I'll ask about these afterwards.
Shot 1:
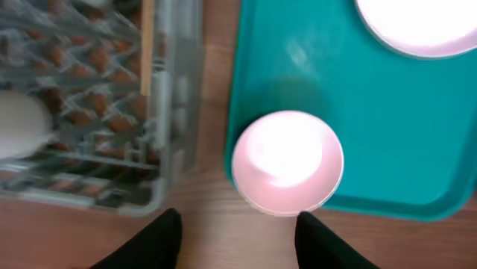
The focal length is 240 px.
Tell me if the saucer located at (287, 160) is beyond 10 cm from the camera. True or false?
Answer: True.
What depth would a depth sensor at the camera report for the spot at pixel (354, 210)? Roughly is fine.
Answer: 31 cm.
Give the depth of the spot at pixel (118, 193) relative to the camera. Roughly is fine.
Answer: 25 cm.
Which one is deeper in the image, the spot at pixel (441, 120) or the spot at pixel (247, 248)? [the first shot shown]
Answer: The spot at pixel (247, 248).
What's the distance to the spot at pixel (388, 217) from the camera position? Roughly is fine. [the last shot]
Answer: 32 cm.
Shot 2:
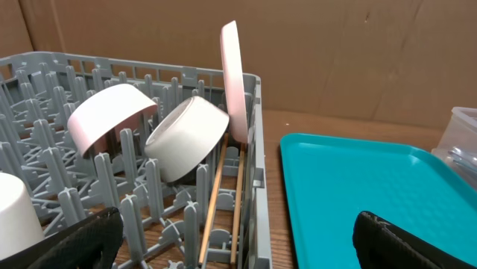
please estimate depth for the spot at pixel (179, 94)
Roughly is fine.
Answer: 52 cm.
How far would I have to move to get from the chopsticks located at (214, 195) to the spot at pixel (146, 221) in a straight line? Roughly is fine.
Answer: 8 cm.
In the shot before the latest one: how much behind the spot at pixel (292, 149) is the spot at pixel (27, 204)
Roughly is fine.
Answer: 6 cm.
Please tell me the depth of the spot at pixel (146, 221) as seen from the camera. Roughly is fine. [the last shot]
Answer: 27 cm.
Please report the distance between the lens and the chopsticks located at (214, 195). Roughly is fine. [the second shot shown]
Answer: 30 cm.
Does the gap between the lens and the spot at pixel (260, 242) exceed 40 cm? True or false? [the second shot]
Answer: False.
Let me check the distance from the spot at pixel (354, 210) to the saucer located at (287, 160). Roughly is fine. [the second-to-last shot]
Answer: 11 cm.
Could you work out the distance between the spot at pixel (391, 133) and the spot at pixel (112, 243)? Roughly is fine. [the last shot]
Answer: 63 cm.
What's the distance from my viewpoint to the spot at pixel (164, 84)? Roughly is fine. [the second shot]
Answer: 52 cm.
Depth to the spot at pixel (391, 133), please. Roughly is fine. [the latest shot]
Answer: 56 cm.
